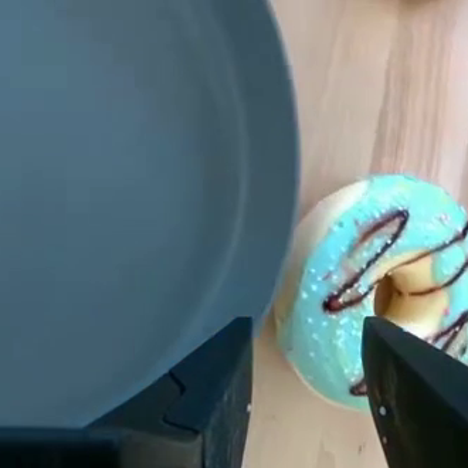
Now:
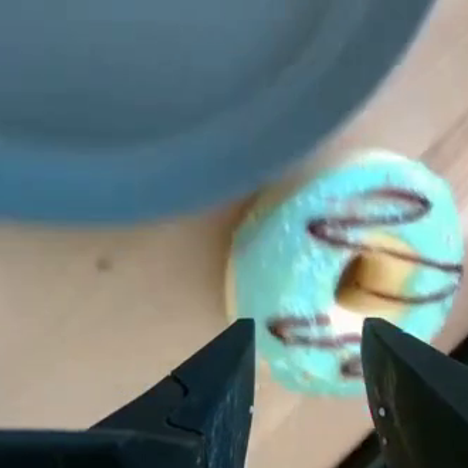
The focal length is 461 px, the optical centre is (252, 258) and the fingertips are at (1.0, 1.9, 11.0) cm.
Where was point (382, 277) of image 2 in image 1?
[412, 279]
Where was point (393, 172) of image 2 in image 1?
[358, 212]
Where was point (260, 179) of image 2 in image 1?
[270, 298]
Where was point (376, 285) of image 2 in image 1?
[413, 287]
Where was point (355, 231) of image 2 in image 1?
[362, 281]
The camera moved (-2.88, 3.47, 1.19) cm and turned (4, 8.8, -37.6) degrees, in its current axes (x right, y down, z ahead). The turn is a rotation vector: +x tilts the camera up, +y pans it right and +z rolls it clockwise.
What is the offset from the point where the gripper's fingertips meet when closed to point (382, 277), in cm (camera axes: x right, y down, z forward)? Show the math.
Same point in image 1: (412, 279)
Lens distortion: small
Without the rotation = (412, 279) rotated by (-4, -8.8, 37.6) degrees = (288, 377)
Shift in y = 377 - 277 = 100 px
Pixels from centre = 377 - 258 = 119 px
Depth = (focal length × move down - pixels from centre × move ahead) / shift = (461 × 3.47 - 119 × 1.19) / 100 = (1599.67 - 141.61) / 100 = 1458.06 / 100 = 14.6 cm
Right of the camera = (x - centre x) × depth / focal length = (382 - 252) × 14.6 / 461 = 4.1 cm
Down from the camera = (y - centre y) × depth / focal length = (277 - 258) × 14.6 / 461 = 0.6 cm
From the fingertips = (right, down, depth) - fingertips = (4.1, 0.6, 14.6) - (1.0, 1.9, 11.0) = (3.1, -1.3, 3.6) cm
Between the fingers? no
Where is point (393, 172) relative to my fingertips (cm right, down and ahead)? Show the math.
Same point in image 1: (358, 212)
Lens distortion: small
Without the rotation = (358, 212) rotated by (-4, -8.8, 37.6) degrees = (286, 293)
Shift in y = 293 - 172 = 121 px
Pixels from centre = 293 - 258 = 35 px
Depth = (focal length × move down - pixels from centre × move ahead) / shift = (461 × 3.47 - 35 × 1.19) / 121 = (1599.67 - 41.65) / 121 = 1558.02 / 121 = 12.9 cm
Right of the camera = (x - centre x) × depth / focal length = (393 - 252) × 12.9 / 461 = 3.9 cm
Down from the camera = (y - centre y) × depth / focal length = (172 - 258) × 12.9 / 461 = -2.4 cm
From the fingertips = (right, down, depth) - fingertips = (3.9, -2.4, 12.9) - (1.0, 1.9, 11.0) = (2.9, -4.3, 1.9) cm
Between the fingers? no
